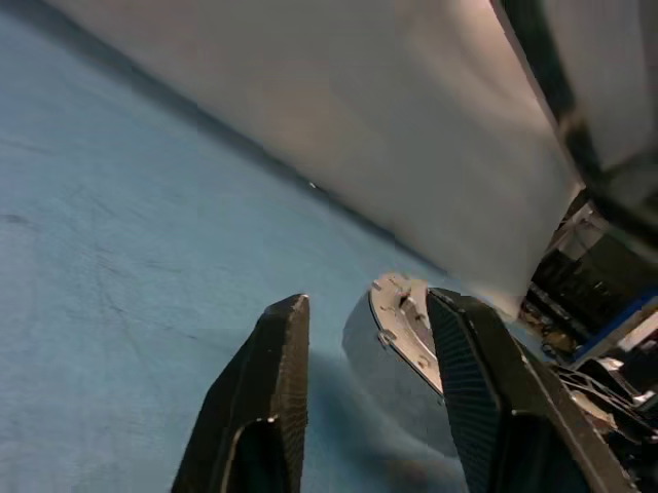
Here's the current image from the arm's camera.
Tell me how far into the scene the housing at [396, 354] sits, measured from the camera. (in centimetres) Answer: 16.3 centimetres
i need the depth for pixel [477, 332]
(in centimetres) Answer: 7.6 centimetres
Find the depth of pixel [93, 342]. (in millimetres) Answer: 157 millimetres
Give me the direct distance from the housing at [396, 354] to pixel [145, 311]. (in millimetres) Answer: 118 millimetres
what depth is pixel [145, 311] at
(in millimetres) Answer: 192 millimetres
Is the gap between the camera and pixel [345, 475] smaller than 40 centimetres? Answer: yes
